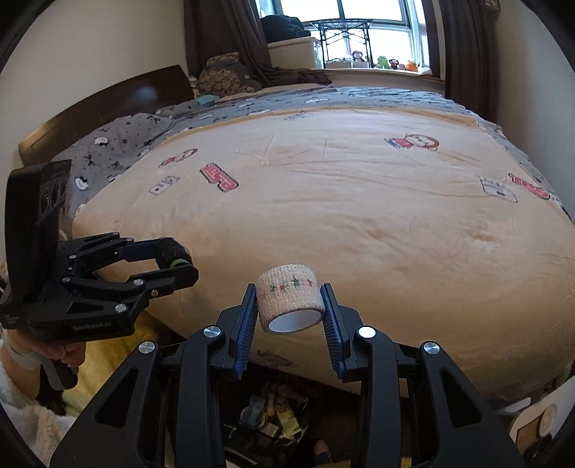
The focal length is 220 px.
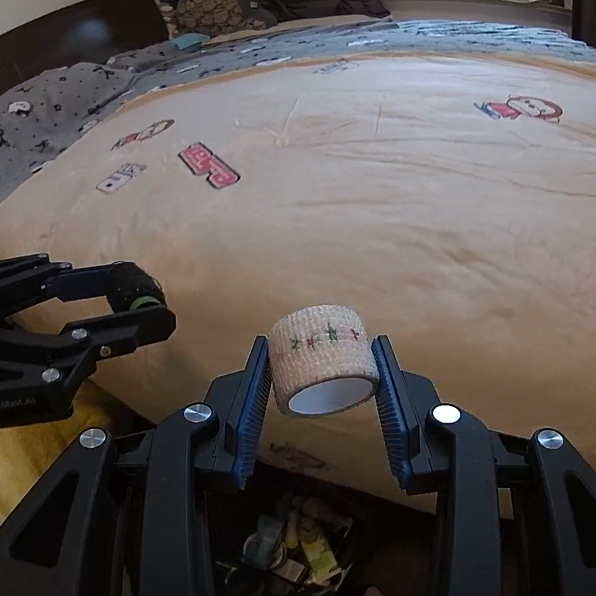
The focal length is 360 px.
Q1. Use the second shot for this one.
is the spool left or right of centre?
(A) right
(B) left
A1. (B) left

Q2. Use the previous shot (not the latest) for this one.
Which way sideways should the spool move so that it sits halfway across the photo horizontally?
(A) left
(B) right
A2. (B) right

